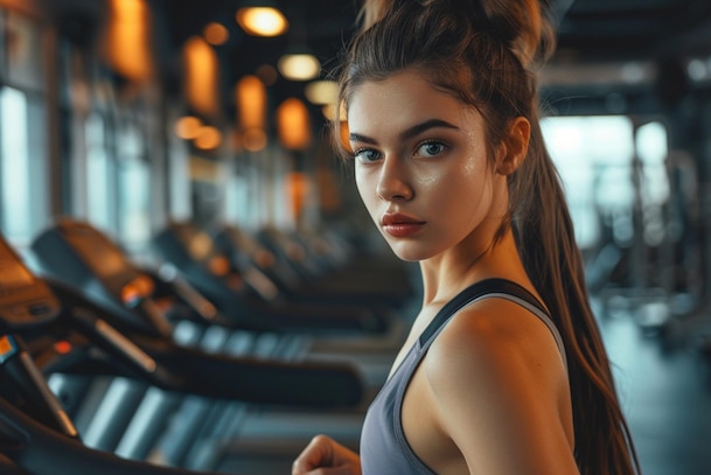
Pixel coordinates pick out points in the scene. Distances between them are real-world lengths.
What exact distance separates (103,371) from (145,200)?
207 inches

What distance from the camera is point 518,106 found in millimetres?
1007

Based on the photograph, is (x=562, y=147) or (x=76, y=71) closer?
(x=76, y=71)

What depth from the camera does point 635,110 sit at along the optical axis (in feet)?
54.9

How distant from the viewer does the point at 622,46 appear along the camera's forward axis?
46.5ft

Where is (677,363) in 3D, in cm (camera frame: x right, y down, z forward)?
(246, 96, 647)

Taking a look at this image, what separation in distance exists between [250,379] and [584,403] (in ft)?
4.35

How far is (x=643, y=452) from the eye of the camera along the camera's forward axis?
399cm

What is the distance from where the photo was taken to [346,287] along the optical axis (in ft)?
24.3

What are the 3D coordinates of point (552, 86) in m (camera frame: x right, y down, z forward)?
(0.36, -0.27, 1.54)

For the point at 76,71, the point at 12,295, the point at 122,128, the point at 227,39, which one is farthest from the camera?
the point at 227,39

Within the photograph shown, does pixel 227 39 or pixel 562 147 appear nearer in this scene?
pixel 227 39

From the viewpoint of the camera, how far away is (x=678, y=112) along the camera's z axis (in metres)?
14.4

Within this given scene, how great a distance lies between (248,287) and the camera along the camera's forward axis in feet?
15.3

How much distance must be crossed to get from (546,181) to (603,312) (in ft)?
31.4

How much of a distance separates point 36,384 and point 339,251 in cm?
1015

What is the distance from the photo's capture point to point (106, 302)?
247cm

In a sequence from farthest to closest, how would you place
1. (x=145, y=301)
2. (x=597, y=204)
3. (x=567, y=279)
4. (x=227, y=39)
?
(x=597, y=204)
(x=227, y=39)
(x=145, y=301)
(x=567, y=279)

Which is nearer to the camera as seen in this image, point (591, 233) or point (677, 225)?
point (677, 225)

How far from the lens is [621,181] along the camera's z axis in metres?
15.6

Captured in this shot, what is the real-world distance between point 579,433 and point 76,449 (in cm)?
81

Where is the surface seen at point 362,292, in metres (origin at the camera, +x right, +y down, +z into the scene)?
(0.05, 0.40, 6.17)

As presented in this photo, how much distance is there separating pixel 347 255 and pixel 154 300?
8874 mm
